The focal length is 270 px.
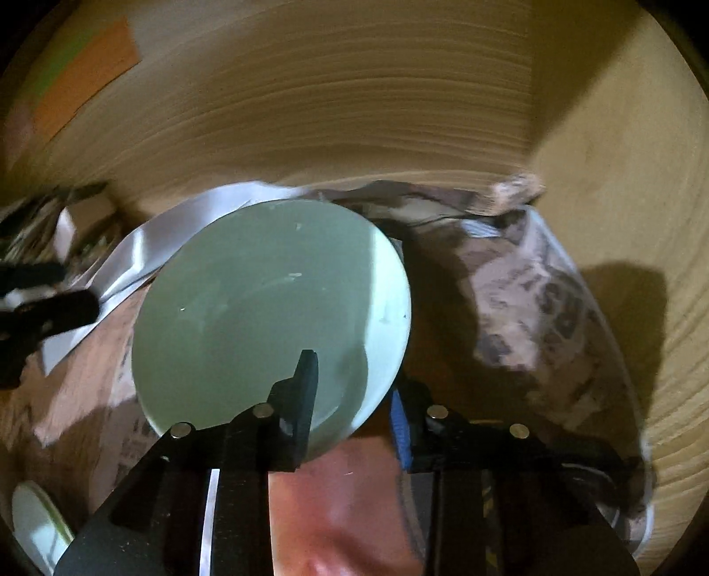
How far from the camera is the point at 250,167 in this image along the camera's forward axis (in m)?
0.217

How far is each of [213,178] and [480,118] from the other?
0.242 meters

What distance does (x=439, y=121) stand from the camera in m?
0.172

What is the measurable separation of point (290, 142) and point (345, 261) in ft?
0.419

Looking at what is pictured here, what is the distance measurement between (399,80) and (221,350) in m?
0.225

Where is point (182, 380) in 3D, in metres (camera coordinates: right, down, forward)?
(-0.094, 0.051, 0.133)

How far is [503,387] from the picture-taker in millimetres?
120

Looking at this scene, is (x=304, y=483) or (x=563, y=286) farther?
(x=563, y=286)

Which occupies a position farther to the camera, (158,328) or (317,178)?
(317,178)

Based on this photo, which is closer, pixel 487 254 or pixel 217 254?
pixel 217 254

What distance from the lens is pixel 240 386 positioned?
0.471ft

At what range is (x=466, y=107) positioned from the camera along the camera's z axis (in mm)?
159

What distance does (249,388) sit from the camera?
0.142m

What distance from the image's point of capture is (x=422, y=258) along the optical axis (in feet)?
0.617

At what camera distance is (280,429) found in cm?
7.3

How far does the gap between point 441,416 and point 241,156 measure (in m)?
0.241

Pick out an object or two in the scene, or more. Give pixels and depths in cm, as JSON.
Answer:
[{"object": "pale green bowl", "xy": [266, 310], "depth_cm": 16.9}]

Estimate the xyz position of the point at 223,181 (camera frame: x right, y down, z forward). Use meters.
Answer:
(-0.115, -0.107, 0.228)
